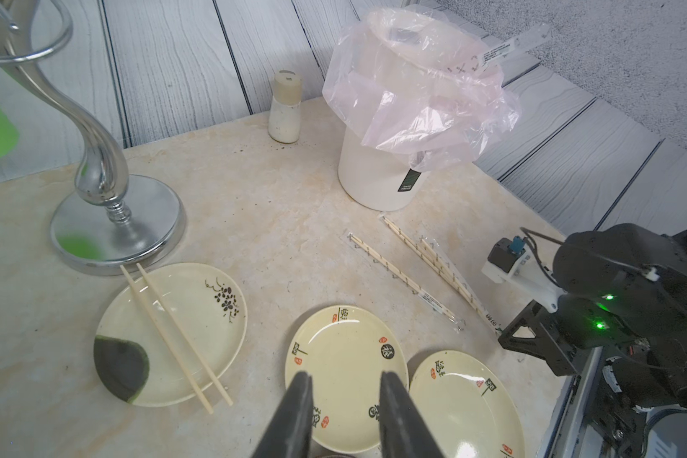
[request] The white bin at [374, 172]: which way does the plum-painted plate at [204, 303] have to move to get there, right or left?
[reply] Right.
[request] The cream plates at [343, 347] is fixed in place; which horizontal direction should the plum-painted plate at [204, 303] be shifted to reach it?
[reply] Right.
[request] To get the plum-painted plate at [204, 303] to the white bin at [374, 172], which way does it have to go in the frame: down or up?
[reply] Up.
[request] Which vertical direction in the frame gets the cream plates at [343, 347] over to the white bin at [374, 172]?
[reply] Up.
